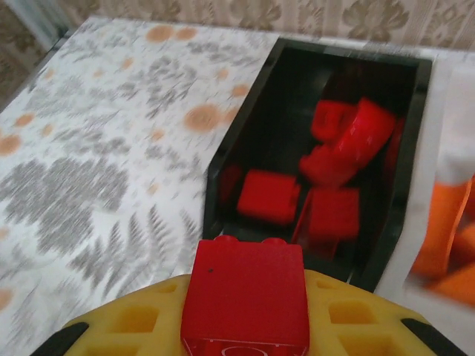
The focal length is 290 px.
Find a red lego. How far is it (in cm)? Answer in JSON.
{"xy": [245, 309], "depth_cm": 6.7}
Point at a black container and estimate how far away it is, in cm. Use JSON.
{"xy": [268, 137], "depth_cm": 26.0}
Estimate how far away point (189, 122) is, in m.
0.319
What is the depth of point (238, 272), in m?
0.075
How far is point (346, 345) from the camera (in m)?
0.058
